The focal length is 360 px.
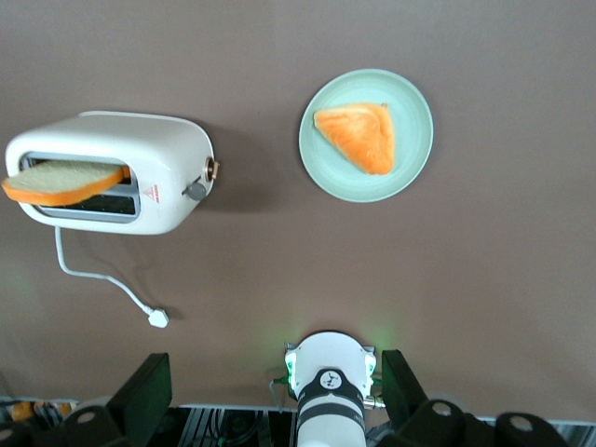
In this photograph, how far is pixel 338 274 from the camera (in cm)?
67.3

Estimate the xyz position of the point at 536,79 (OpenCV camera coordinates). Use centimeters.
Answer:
(33.6, -20.7, 50.9)

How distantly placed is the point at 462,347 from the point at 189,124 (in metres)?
0.67

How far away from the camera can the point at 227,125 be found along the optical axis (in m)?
0.56

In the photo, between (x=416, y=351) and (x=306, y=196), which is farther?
(x=416, y=351)

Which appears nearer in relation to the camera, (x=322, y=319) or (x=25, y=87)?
(x=25, y=87)

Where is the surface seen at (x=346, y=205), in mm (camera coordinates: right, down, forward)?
(76, -32, 612)

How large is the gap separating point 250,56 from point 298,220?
0.889ft

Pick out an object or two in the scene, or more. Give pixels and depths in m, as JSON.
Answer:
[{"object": "button", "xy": [194, 191], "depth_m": 0.463}, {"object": "toaster", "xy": [173, 140], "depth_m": 0.474}]

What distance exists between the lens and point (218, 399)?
0.85 meters

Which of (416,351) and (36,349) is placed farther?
(36,349)

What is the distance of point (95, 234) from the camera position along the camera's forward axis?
0.67m

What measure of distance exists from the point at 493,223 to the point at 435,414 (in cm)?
59.7

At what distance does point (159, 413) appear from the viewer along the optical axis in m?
0.13

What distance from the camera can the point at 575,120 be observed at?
52.9 centimetres

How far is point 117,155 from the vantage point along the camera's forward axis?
1.405 ft

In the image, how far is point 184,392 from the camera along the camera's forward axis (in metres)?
0.84

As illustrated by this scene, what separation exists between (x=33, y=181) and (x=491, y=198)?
25.39 inches
